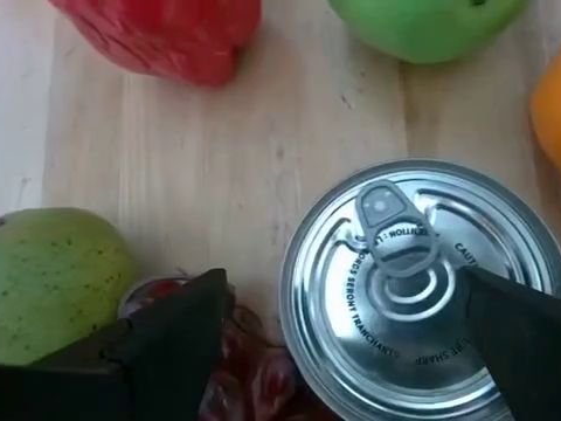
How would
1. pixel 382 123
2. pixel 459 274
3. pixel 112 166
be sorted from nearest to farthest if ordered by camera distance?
pixel 459 274, pixel 382 123, pixel 112 166

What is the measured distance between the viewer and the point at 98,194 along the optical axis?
190 mm

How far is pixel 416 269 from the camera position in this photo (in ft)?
0.356

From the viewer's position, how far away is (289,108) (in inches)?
6.52

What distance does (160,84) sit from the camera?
0.190m

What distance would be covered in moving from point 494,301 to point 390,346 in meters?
0.036

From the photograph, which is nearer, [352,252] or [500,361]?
[500,361]

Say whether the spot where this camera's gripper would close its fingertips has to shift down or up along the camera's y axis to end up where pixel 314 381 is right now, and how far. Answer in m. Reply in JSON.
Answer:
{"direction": "down", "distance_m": 0.032}

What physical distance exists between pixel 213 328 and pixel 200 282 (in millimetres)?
12

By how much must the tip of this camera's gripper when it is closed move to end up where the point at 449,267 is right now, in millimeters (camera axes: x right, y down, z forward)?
(32, -3, 1)

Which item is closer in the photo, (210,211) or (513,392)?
(513,392)

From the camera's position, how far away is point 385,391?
108 mm

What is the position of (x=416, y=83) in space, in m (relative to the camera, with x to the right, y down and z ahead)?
(0.056, -0.052, 0.150)

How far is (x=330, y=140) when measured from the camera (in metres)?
0.158

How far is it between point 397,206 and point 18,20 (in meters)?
0.242

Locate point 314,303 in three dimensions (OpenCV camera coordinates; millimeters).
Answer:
(11, 29, 117)

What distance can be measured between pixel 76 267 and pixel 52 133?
11.1cm

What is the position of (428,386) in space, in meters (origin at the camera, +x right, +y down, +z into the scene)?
(0.043, 0.051, 0.106)

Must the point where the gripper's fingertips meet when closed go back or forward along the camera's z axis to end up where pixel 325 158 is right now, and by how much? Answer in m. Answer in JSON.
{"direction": "forward", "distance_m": 0.049}

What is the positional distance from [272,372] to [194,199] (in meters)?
0.085

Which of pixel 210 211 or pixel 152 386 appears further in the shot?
pixel 210 211

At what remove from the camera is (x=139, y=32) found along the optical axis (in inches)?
5.05

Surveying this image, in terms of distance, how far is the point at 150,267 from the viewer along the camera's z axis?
175mm

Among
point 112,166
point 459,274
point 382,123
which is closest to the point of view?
point 459,274

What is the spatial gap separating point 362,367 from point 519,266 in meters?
0.055

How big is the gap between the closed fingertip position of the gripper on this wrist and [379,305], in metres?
0.015

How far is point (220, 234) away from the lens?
0.168 metres
